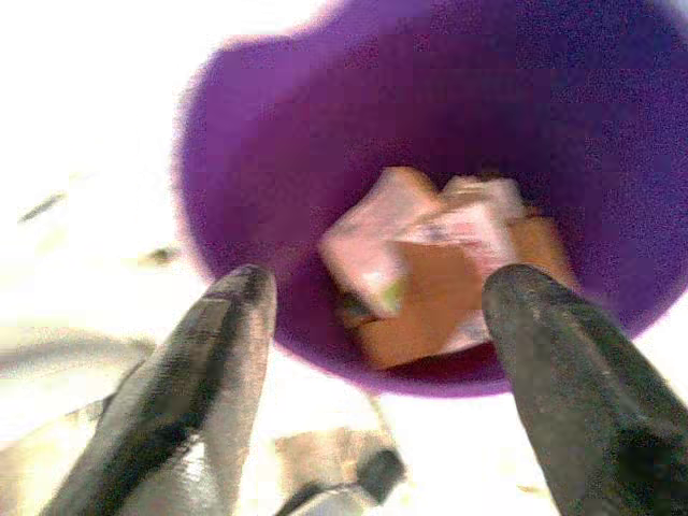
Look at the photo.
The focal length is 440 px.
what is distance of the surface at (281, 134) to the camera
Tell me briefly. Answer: The distance between the lens and the surface at (281, 134) is 0.334 m.
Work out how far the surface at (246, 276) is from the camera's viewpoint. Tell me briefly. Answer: In camera coordinates, the surface at (246, 276) has a depth of 0.090 m.
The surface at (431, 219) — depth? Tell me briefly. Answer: The surface at (431, 219) lies at roughly 0.372 m from the camera.
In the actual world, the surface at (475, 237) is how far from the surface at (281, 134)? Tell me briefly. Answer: The distance separating the surface at (475, 237) and the surface at (281, 134) is roughly 0.175 m.
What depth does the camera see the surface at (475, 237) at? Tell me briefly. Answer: Measured from the camera, the surface at (475, 237) is 0.355 m away.
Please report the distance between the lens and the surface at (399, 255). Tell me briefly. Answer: From the lens, the surface at (399, 255) is about 0.386 m away.
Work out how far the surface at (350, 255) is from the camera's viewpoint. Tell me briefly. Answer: From the lens, the surface at (350, 255) is about 0.405 m away.
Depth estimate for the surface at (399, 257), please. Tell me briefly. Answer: The estimated depth of the surface at (399, 257) from the camera is 0.386 m.
